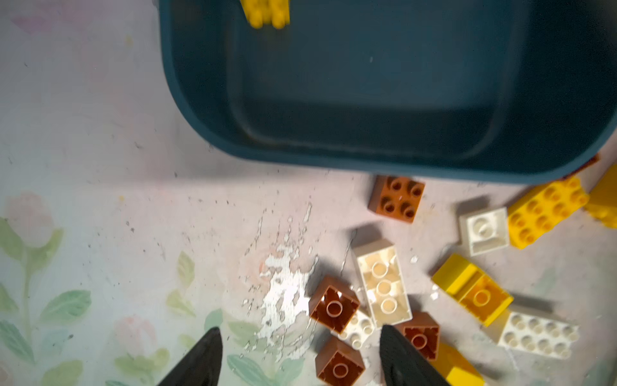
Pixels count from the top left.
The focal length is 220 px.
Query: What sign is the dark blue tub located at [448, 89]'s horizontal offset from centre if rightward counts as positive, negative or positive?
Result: positive
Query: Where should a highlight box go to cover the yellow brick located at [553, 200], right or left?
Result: right
